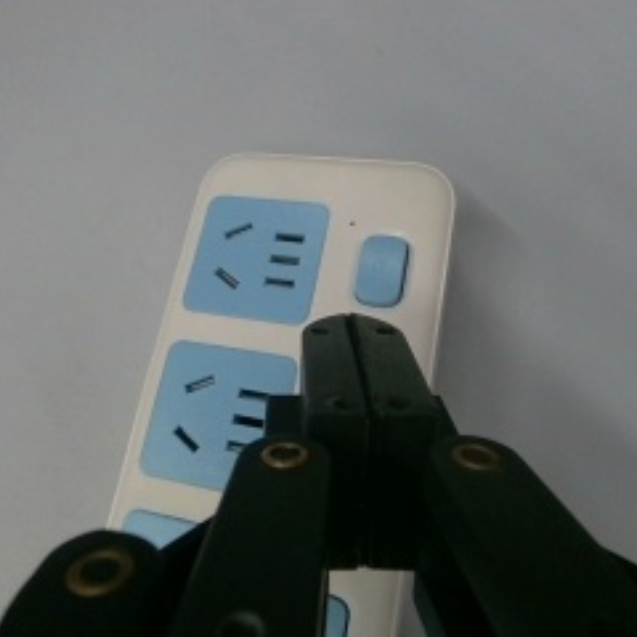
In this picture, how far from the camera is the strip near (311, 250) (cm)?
14.9 cm
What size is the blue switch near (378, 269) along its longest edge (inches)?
0.7 in
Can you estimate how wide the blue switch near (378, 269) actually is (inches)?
0.4 in
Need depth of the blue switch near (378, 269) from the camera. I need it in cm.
14.3 cm
